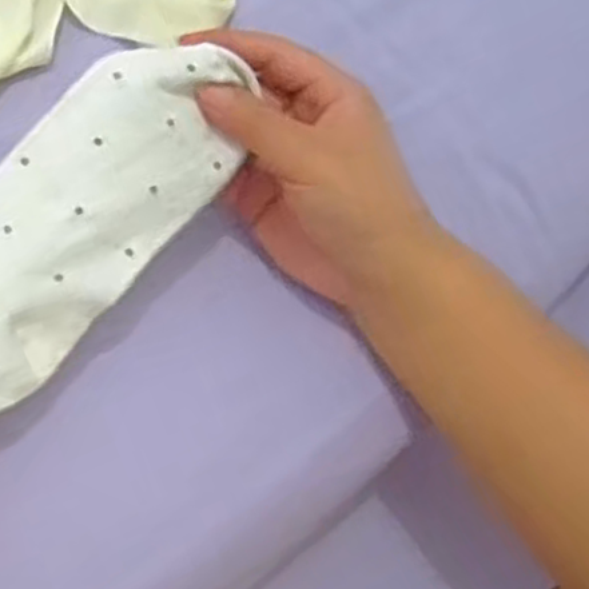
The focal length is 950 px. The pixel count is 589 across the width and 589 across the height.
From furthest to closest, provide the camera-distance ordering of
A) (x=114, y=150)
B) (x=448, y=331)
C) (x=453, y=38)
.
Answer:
1. (x=453, y=38)
2. (x=448, y=331)
3. (x=114, y=150)

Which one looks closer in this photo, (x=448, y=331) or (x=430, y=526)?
(x=448, y=331)

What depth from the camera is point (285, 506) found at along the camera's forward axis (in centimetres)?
43.8

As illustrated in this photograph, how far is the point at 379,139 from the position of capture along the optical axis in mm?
390

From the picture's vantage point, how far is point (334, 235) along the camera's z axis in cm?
38.2

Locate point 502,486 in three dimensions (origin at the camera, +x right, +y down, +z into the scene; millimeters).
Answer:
(82, 75, 403)

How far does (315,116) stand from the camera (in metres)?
0.386

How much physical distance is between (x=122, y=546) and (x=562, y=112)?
0.931ft

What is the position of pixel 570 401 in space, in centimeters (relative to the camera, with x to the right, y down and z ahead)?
(10.6, 3.9, 38.6)

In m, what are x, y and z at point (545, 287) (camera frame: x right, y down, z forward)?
(0.113, -0.005, 0.444)

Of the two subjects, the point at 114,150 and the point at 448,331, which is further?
the point at 448,331

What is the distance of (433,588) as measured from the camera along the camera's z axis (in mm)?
486

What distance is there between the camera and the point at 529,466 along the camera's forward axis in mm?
394

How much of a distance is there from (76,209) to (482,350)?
0.168 meters

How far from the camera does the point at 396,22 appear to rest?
454 mm

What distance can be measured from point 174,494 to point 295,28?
0.226 meters

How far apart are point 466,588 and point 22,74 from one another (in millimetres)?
323

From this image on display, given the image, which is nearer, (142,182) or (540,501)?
(142,182)

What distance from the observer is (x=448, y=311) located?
1.273 feet

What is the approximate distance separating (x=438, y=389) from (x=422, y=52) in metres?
0.161

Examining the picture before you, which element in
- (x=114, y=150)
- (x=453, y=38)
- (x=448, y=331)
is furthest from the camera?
(x=453, y=38)

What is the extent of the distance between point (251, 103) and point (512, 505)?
0.192 metres

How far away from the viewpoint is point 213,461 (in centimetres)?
43.5
